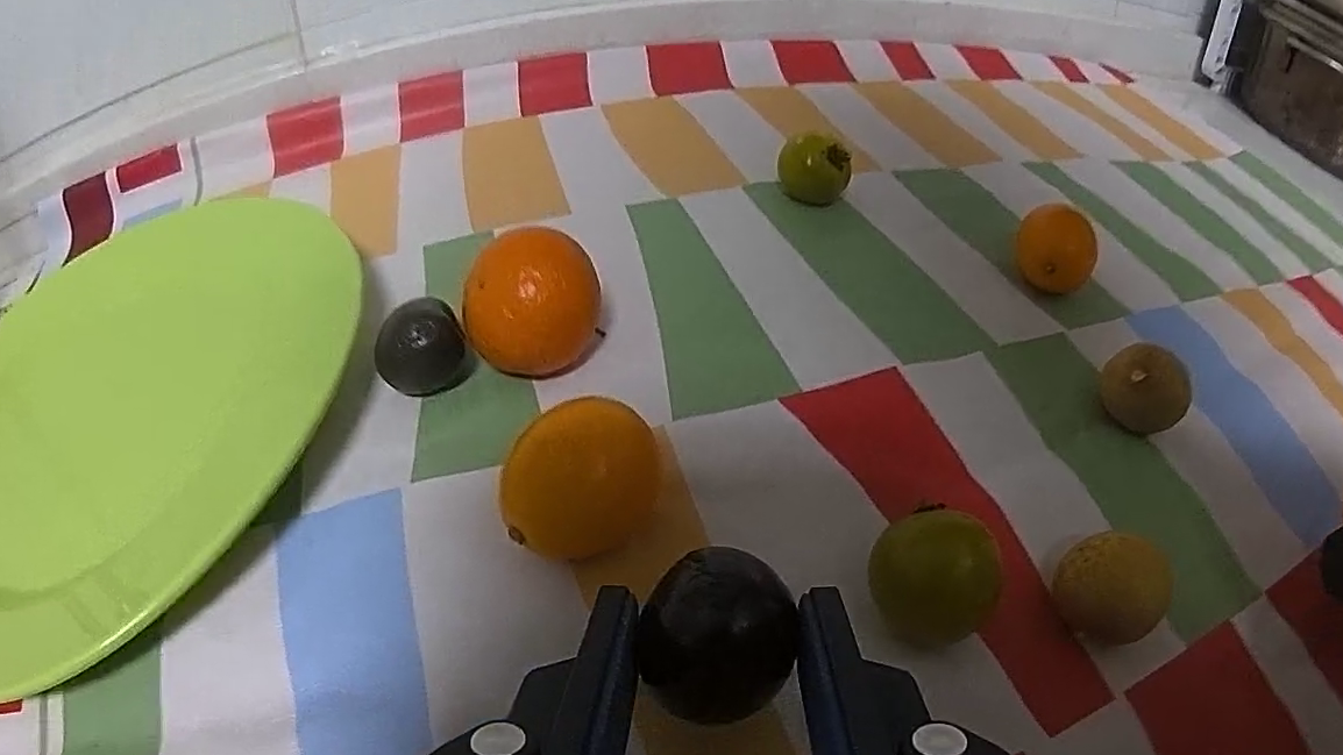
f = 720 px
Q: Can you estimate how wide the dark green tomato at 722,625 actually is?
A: The real-world width of the dark green tomato at 722,625 is close to 26 mm.
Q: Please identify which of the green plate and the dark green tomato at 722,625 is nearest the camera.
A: Of the dark green tomato at 722,625 and the green plate, the one nearer the lens is the dark green tomato.
